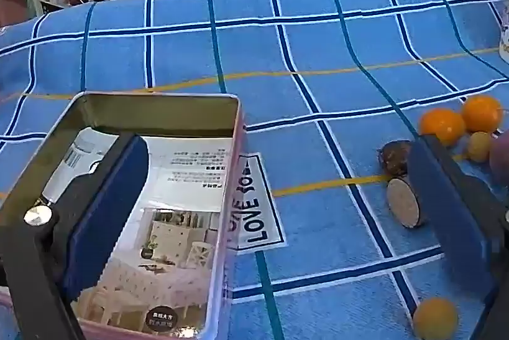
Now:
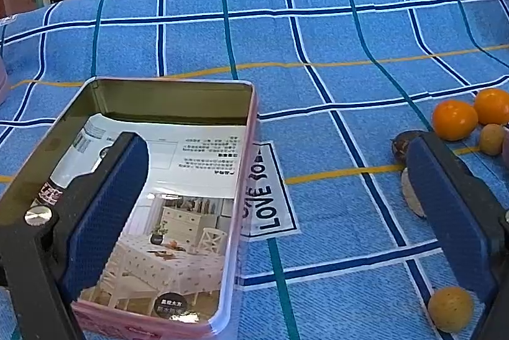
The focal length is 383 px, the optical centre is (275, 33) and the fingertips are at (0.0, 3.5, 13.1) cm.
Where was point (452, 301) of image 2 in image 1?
[437, 311]
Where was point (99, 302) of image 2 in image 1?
[91, 318]
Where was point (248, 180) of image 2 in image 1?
[235, 193]
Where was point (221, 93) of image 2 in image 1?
[207, 106]
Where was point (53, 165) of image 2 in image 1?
[45, 180]
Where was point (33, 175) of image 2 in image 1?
[26, 191]
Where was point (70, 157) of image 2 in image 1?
[61, 172]
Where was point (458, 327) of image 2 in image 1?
[443, 337]
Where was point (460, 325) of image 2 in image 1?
[446, 335]
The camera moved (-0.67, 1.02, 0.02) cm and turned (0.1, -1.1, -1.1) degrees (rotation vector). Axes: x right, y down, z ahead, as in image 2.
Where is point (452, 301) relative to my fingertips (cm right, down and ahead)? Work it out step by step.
In image 1: (437, 311)
Lens distortion: too large to triangulate
Depth by eye ≈ 14.8 cm
Right of the camera ≈ 9.2 cm
Down from the camera ≈ 14.0 cm
From the fingertips = (right, down, depth) − fingertips = (9.2, 14.0, 14.8) − (0.0, 3.5, 13.1) = (9.2, 10.5, 1.7) cm
Is that point where the fingertips would close? no
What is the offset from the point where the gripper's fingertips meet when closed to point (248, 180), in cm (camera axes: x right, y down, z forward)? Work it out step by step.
In image 1: (235, 193)
Lens distortion: too large to triangulate
Depth by eye ≈ 23.1 cm
Right of the camera ≈ -1.8 cm
Down from the camera ≈ 9.3 cm
From the fingertips = (right, down, depth) − fingertips = (-1.8, 9.3, 23.1) − (0.0, 3.5, 13.1) = (-1.8, 5.8, 10.0) cm
Is that point where the fingertips would close? no
